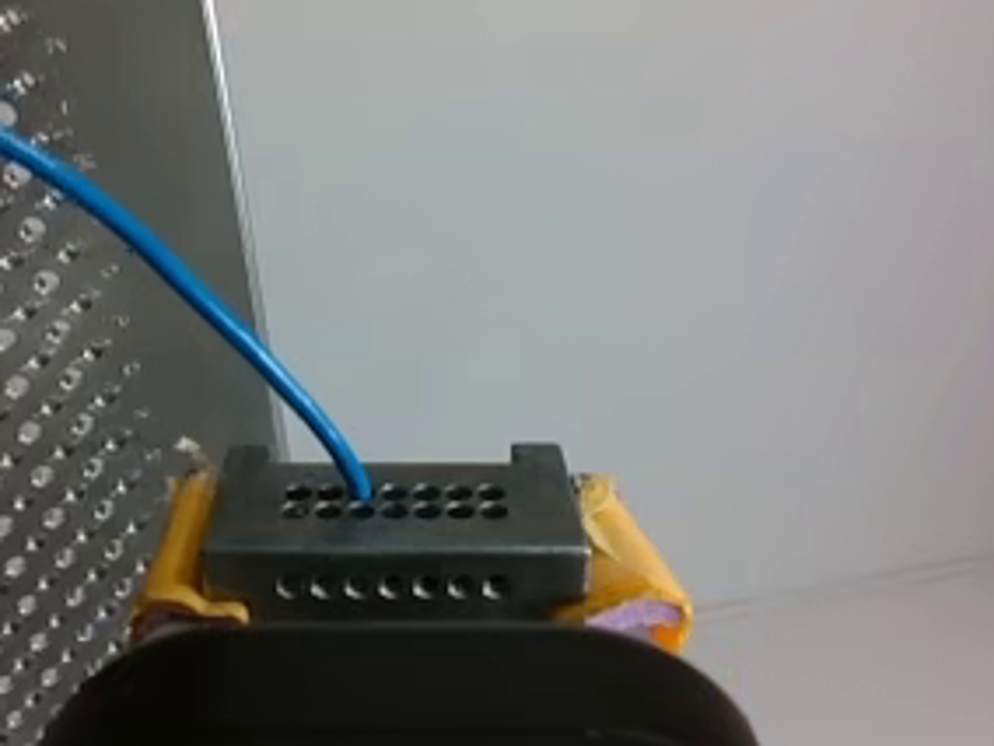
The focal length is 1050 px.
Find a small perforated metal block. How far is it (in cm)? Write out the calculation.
Pixel: (460, 548)
Edge pixels: (208, 532), (582, 532)
Span in pixels = 582 - 208 = 374 px
Physical span ~ 4.0 cm
Depth = focal length * physical span / span in pixels = 1050 * 4.0 / 374 = 11.2 cm
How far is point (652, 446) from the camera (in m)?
1.26
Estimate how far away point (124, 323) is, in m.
0.40
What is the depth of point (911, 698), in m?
1.22
